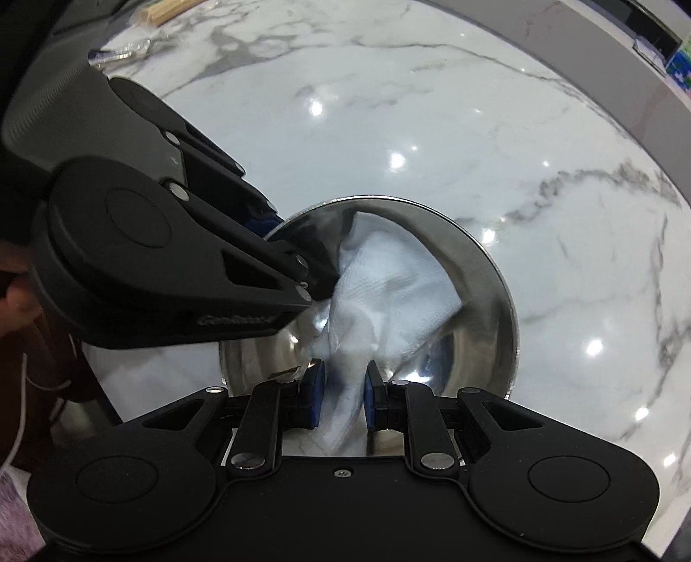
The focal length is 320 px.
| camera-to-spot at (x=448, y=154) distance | 279 millimetres |
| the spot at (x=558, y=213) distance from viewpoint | 262 millimetres |
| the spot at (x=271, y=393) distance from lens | 88 millimetres |
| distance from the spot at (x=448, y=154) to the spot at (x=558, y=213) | 125 millimetres |
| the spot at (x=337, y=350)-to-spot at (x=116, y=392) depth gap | 97 millimetres |
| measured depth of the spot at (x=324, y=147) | 282 millimetres |
